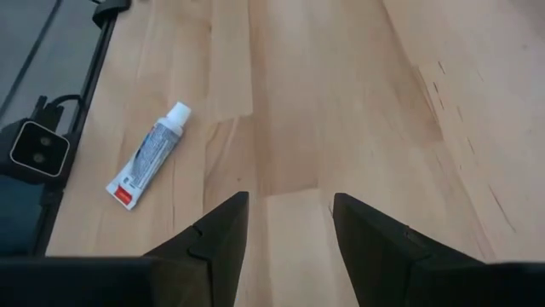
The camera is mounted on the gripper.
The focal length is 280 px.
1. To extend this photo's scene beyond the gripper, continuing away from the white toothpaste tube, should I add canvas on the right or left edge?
Right
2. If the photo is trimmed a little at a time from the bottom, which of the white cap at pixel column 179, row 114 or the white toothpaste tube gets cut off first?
The white toothpaste tube
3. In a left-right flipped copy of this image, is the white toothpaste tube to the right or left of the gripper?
Right
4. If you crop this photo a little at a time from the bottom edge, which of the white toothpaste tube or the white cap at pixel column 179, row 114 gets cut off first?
The white toothpaste tube
